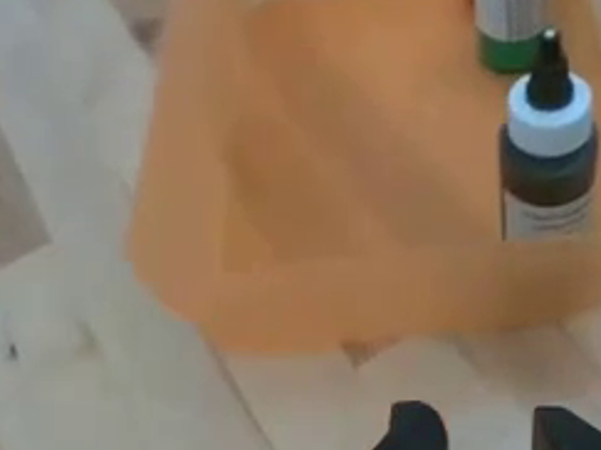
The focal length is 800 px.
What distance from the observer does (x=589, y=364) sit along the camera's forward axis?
0.989ft

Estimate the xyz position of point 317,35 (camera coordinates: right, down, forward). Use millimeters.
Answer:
(12, -104, 463)

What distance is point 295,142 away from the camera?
414mm

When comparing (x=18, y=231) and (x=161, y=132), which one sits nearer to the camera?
(x=161, y=132)

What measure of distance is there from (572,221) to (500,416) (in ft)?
0.26

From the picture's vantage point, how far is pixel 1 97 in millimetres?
490

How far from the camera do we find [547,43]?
0.794 ft

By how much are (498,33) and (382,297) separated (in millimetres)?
166

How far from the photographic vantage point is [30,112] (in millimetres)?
476

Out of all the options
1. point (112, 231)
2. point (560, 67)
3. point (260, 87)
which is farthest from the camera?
point (260, 87)

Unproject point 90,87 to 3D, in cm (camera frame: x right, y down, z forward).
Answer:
(-11.5, -7.5, 47.9)

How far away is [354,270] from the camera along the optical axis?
281 mm

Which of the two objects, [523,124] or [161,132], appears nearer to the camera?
[523,124]

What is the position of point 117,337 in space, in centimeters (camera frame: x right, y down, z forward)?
(-7.9, 5.0, 36.5)

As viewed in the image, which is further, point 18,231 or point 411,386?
point 18,231

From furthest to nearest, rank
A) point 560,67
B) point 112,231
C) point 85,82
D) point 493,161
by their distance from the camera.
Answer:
point 85,82
point 112,231
point 493,161
point 560,67

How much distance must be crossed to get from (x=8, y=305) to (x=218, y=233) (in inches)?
4.02

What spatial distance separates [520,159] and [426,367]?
3.88 inches

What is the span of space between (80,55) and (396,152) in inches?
8.30

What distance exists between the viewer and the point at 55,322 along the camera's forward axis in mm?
378

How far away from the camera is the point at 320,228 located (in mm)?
376

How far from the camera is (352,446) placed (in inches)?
12.03

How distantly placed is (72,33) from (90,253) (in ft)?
0.57
